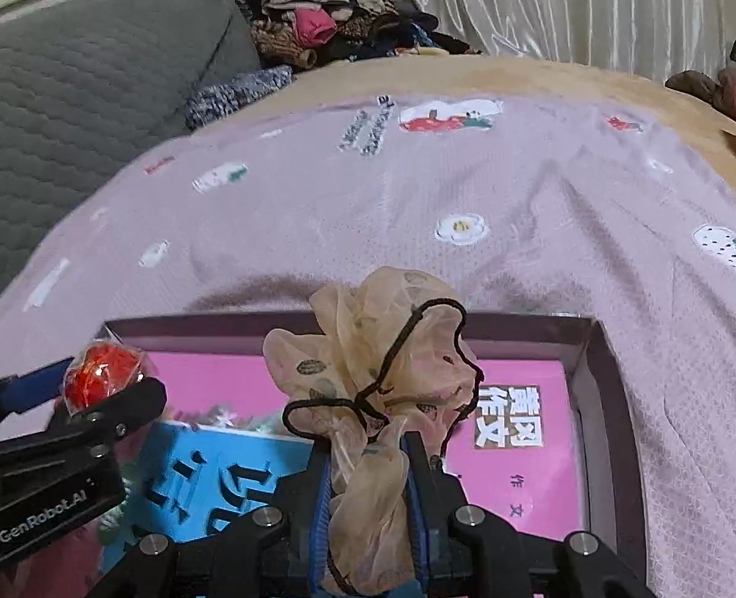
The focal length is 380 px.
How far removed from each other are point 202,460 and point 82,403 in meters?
0.068

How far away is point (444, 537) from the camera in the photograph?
0.210 feet

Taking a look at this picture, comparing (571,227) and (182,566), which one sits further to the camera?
(571,227)

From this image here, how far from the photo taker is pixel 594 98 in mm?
553

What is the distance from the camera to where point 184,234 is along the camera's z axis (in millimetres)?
327

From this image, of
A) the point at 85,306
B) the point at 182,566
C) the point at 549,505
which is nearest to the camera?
the point at 182,566

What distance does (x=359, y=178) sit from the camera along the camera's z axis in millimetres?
335

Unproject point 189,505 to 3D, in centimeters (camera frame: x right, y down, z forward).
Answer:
(-8.8, 9.7, 14.7)

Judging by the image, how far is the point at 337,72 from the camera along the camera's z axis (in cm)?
104.7

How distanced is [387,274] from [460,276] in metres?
0.100

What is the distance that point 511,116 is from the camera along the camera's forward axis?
43.7 centimetres

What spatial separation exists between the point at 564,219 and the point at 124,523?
0.336 m

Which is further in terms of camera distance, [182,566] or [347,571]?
[347,571]

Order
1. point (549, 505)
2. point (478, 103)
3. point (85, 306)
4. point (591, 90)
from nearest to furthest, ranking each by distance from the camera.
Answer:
point (549, 505)
point (85, 306)
point (478, 103)
point (591, 90)

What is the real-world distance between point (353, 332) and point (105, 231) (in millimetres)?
455

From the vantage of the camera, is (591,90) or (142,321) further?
(591,90)

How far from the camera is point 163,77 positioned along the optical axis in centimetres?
80.1

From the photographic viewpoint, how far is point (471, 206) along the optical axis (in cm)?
26.8

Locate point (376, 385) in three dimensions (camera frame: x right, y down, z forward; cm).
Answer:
(0.2, 2.4, 10.2)

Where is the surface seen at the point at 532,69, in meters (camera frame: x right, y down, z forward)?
(0.431, -0.632, 0.801)

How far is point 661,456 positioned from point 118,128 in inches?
41.04

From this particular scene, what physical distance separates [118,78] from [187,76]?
26.0 centimetres

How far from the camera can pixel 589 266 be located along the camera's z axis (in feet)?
0.670
